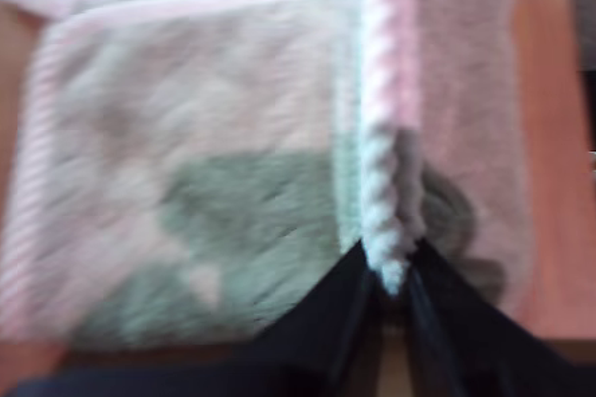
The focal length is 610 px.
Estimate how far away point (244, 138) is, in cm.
22.2
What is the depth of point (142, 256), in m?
0.215
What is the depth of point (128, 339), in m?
0.208
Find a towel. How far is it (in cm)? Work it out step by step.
Pixel: (228, 125)
Edge pixels: (27, 81), (513, 60)
Span in pixels = sqrt((513 - 27)^2 + (81 - 60)^2) = 486 px
Physical span: about 18.8 cm
Depth = focal length * physical span / span in pixels = 610 * 18.8 / 486 = 23.6 cm
